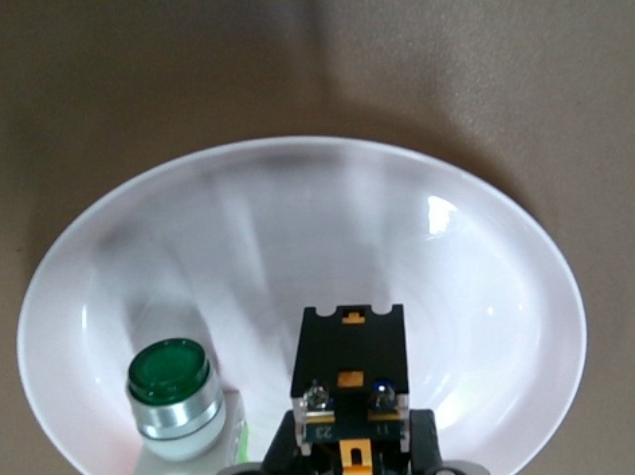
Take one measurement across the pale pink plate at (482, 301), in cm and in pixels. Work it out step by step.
Actual span ≈ 16.9 cm
Edges: (19, 325), (583, 306)
Apparent span = √((583 - 19)² + (325 - 306)²) = 564 px
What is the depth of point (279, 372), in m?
0.188
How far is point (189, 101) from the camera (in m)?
0.136
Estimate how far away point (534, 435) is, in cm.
20.2
